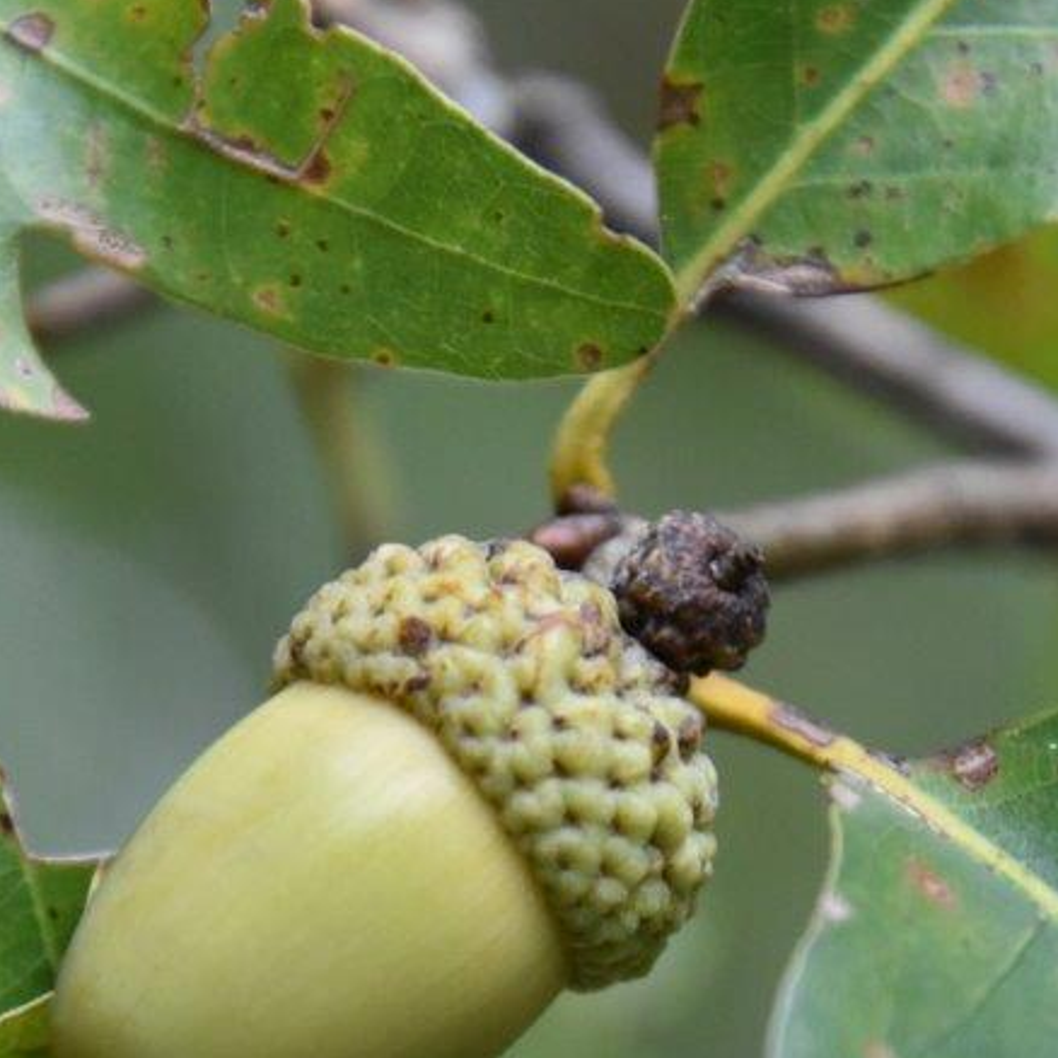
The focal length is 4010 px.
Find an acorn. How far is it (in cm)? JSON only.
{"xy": [382, 870], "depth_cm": 12.6}
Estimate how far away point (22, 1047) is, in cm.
12.7
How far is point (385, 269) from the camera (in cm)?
13.1
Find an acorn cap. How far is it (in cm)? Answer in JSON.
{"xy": [537, 725], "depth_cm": 13.1}
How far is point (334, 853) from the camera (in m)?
0.126
